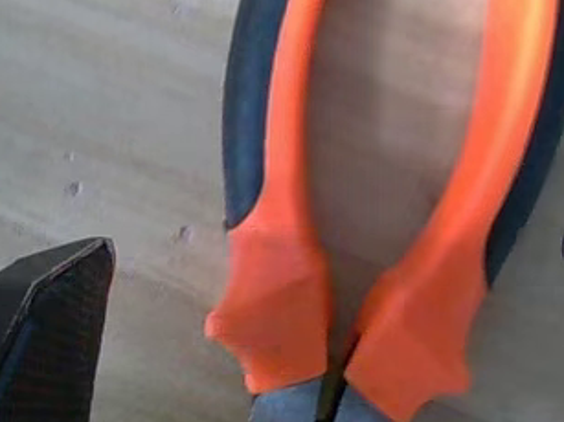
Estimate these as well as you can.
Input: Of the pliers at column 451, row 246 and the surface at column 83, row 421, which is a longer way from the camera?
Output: The pliers at column 451, row 246.
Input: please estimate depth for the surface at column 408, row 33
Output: Approximately 12.8 cm.
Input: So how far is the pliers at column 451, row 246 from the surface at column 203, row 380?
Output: Approximately 5.2 cm.
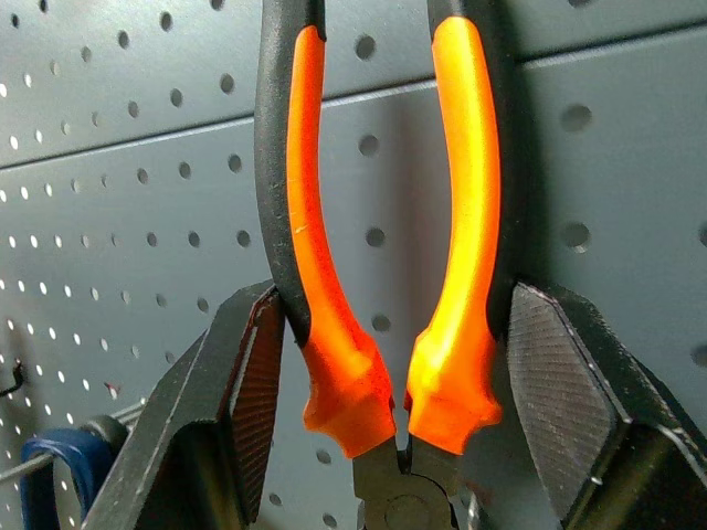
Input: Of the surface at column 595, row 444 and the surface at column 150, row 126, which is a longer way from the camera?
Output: The surface at column 150, row 126.
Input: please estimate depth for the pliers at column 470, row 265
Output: Approximately 8.2 cm.
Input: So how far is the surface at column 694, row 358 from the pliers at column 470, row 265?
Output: Approximately 5.2 cm.
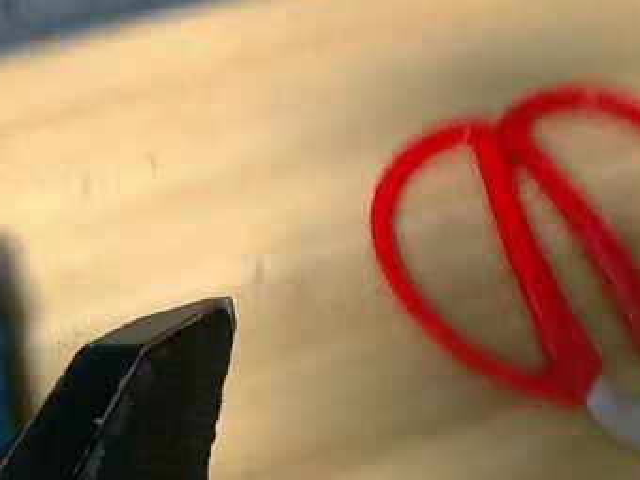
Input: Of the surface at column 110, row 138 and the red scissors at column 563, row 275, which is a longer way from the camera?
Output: The surface at column 110, row 138.
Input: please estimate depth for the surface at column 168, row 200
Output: Approximately 22.0 cm.
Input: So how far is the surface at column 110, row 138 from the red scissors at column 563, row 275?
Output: Approximately 14.0 cm.
